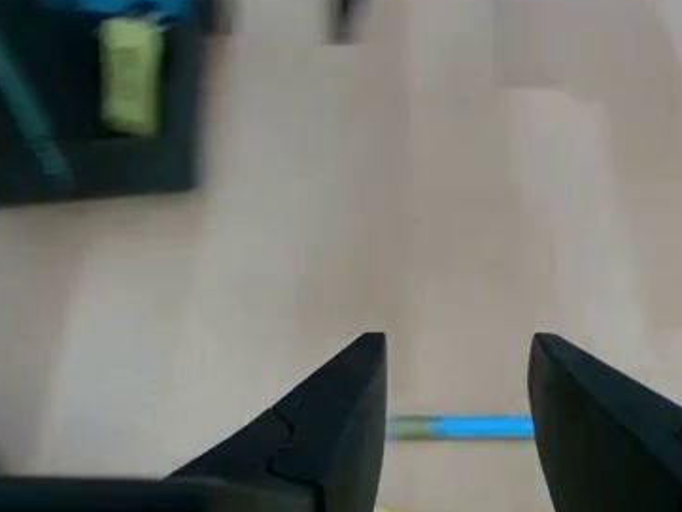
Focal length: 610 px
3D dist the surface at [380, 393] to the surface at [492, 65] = 10 inches.
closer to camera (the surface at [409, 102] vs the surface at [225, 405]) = The surface at [225, 405].
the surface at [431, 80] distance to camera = 12 inches.
